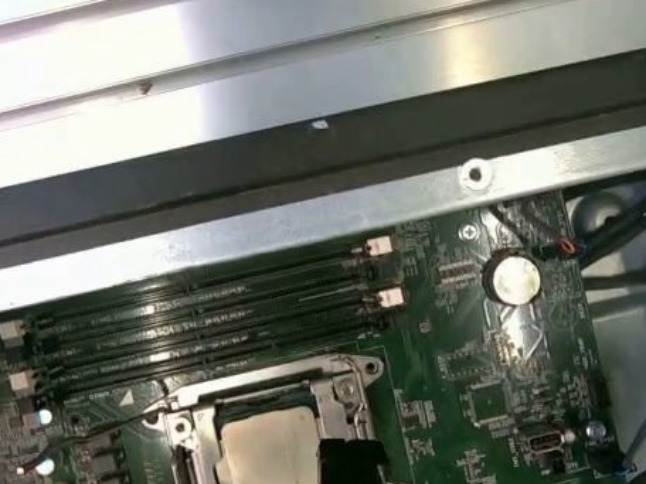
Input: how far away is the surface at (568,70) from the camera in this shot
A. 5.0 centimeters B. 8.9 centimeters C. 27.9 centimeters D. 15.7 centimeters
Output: B.
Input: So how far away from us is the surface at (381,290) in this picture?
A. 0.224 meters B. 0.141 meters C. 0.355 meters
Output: A.
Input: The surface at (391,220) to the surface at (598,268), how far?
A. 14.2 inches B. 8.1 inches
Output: B.
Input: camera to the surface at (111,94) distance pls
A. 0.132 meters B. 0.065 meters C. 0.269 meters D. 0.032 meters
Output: C.
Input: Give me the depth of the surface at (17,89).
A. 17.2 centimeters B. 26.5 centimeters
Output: B.
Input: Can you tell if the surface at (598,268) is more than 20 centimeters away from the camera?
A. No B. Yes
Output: B.
